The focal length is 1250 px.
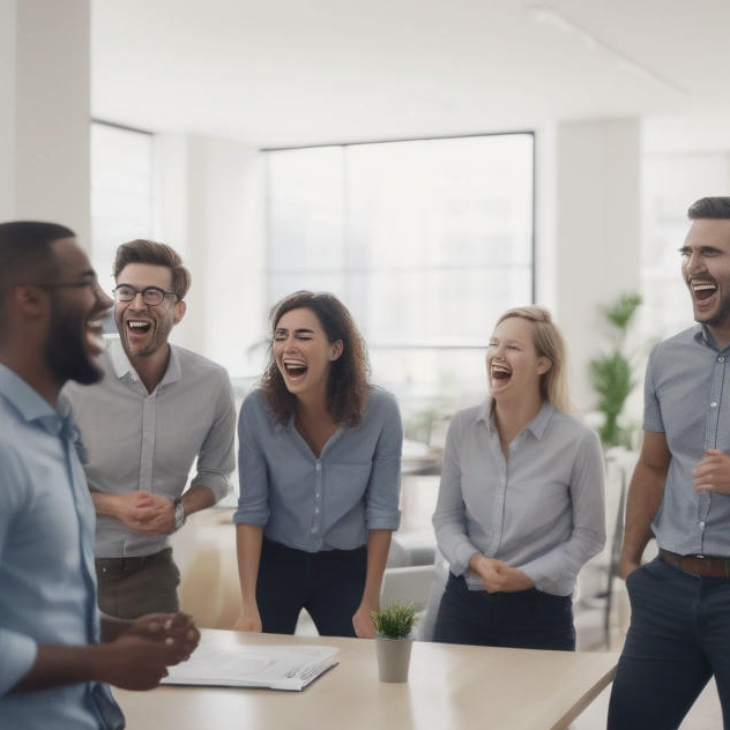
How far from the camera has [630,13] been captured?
7107 mm

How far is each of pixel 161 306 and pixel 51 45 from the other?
3632mm

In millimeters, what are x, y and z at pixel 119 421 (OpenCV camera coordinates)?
(-608, 139, 3109)

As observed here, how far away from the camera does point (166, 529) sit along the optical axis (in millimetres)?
2986

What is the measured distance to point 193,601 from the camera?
455 centimetres

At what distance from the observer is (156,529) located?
2940 millimetres

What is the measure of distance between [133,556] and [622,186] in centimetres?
824

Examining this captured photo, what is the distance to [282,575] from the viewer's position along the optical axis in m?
3.26

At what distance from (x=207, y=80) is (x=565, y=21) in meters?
3.04

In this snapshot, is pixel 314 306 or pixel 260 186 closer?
pixel 314 306

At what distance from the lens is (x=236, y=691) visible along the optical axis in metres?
2.46

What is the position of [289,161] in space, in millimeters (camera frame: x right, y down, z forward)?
(-756, -2040, 12494)

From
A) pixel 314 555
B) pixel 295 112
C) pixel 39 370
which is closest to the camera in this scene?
pixel 39 370

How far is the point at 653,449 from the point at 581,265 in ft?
26.3

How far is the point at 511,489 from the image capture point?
3359mm

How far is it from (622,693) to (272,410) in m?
1.15

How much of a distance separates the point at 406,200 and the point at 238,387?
2818 millimetres

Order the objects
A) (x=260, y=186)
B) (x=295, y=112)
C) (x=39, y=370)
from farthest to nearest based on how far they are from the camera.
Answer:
(x=260, y=186) → (x=295, y=112) → (x=39, y=370)

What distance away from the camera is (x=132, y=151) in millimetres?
11380

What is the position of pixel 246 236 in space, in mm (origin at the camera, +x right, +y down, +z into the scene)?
(-1168, -1273, 12353)

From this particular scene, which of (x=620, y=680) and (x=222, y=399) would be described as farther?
(x=222, y=399)

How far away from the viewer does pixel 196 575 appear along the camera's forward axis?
4.64 meters

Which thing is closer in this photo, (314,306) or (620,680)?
(620,680)
